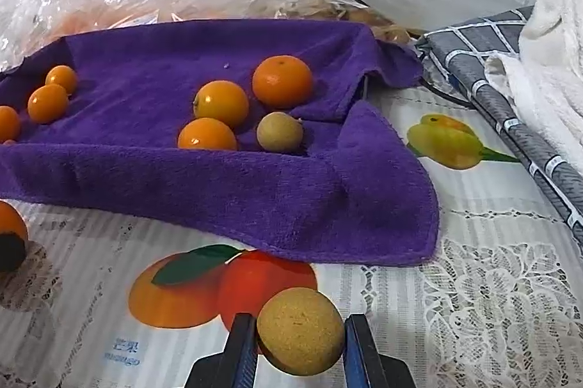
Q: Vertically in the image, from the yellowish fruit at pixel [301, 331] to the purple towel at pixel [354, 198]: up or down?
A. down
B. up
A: B
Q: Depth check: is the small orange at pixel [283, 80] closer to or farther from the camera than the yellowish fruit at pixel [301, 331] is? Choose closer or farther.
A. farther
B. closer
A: A
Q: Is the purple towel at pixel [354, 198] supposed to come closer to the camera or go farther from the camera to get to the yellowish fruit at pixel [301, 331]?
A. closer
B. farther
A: A
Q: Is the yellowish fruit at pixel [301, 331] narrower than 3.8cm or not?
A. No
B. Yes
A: B
